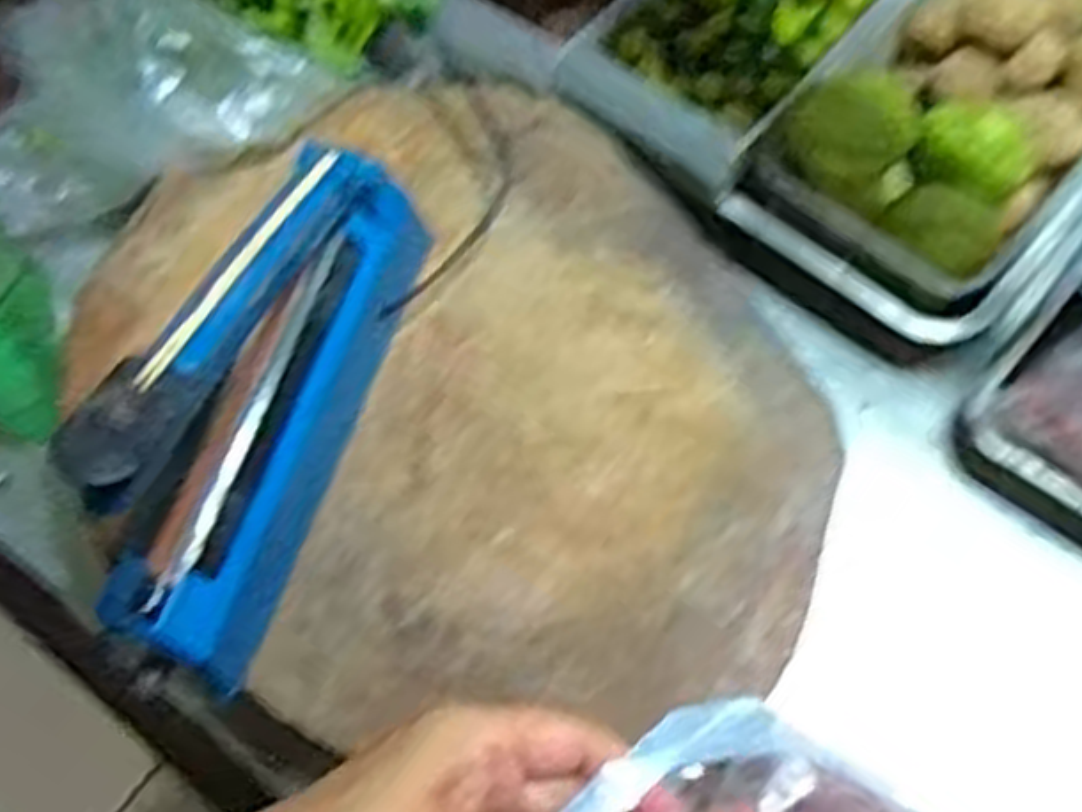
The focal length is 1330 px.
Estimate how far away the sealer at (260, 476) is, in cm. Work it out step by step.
Endpoints: (329, 146), (116, 635)
Real size ≈ 26.7 cm
Size in the image = sqrt((329 - 116)^2 + (635 - 146)^2) = 533 px
Depth = focal length * real size / size in the image = 1330 * 26.7 / 533 = 66.6 cm
